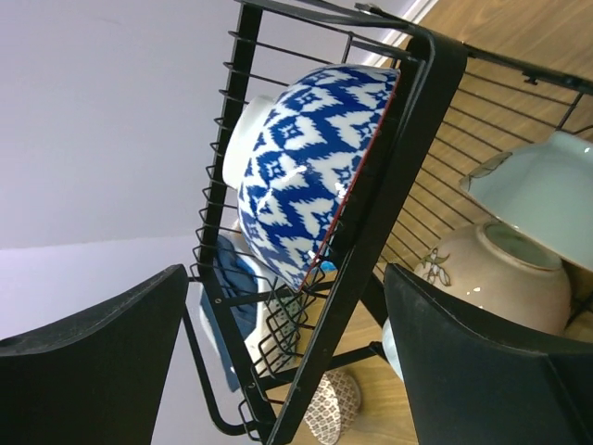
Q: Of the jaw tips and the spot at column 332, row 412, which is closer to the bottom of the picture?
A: the spot at column 332, row 412
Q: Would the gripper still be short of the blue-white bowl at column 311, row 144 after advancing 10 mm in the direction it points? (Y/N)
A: Y
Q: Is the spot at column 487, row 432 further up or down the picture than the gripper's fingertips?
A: down
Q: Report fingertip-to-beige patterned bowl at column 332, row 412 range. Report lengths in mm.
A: roughly 450 mm
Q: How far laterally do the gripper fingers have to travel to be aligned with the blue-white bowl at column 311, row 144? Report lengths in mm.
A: 11 mm right
